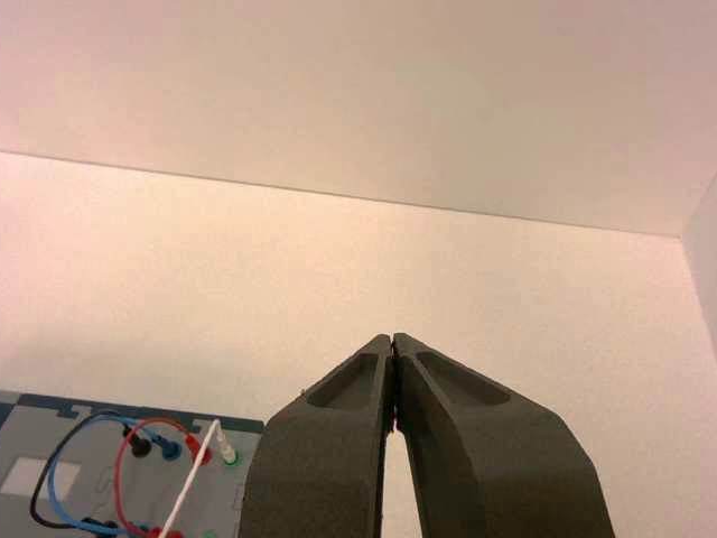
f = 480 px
- How much greater is the camera distance to the spot at (83, 118) than to the spot at (464, 283) (inches)? Roughly is fine. Write numbers in words.
- Four inches.
- How much greater is the camera distance to the spot at (155, 288) than to the spot at (629, 493) (inches)? Roughly is fine. Write numbers in words.
- Six inches.
- How much greater is the camera distance to the spot at (458, 152) than to the spot at (223, 391) (inches)? Roughly is fine. Write numbers in words.
- Four inches.
- Find the distance between the spot at (187, 31) and the camera. Measure in inches. Roughly is fine. Write numbers in words.
- Twenty-one inches.
- Estimate the true distance between the spot at (223, 391) and the spot at (629, 493). Measure in inches. Roughly is fine. Write numbers in words.
- Fifteen inches.
